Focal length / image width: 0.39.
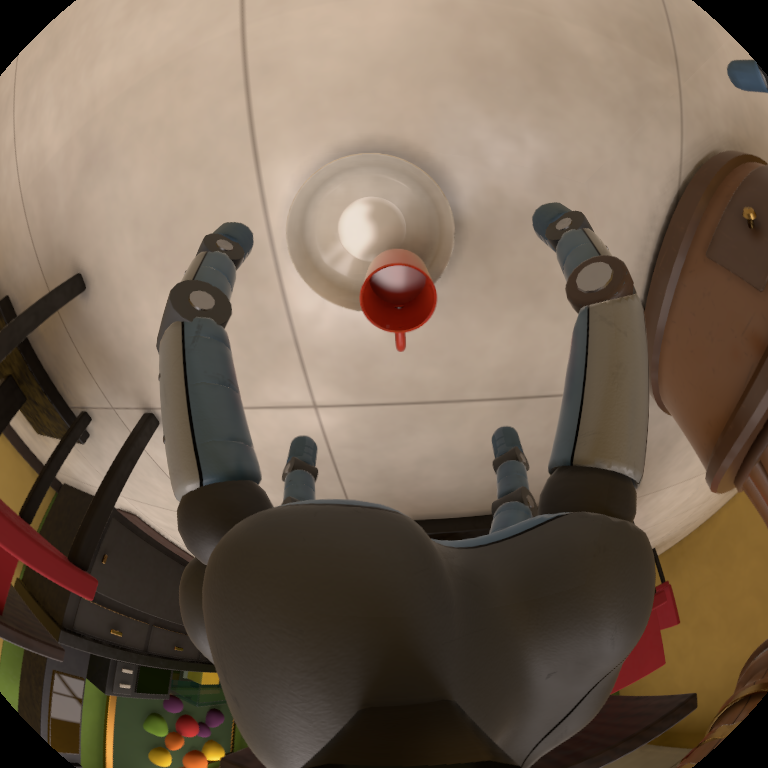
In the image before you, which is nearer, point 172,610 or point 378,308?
point 378,308

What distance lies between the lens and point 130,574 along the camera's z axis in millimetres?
1081

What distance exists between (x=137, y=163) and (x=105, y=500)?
58.8 centimetres

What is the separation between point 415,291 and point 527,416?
1.156ft

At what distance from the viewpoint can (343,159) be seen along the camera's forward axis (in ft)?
0.75

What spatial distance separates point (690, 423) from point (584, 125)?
1.499ft

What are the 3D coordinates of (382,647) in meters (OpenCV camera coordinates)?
(0.000, 0.027, 0.022)

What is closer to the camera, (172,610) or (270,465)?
(270,465)

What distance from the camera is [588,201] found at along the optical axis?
0.27 m

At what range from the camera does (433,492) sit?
69.4 centimetres

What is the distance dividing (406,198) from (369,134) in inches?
3.51

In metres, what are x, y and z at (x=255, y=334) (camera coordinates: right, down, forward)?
(-0.195, -0.075, 0.418)

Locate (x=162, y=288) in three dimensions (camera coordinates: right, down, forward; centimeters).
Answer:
(-35.0, -15.1, 36.0)

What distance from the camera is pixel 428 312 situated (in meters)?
0.27

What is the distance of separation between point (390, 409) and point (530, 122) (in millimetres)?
480

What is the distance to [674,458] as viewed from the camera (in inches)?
25.83

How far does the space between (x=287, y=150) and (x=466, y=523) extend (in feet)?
3.00

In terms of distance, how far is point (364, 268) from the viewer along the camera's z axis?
0.34 metres

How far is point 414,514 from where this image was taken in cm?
77.7

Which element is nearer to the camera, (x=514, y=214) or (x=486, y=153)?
(x=486, y=153)

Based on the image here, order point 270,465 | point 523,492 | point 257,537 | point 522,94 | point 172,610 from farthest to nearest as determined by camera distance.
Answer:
point 172,610, point 270,465, point 522,94, point 523,492, point 257,537

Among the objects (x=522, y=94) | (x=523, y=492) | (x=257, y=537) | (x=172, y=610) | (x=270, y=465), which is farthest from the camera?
(x=172, y=610)

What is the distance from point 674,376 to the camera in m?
0.31
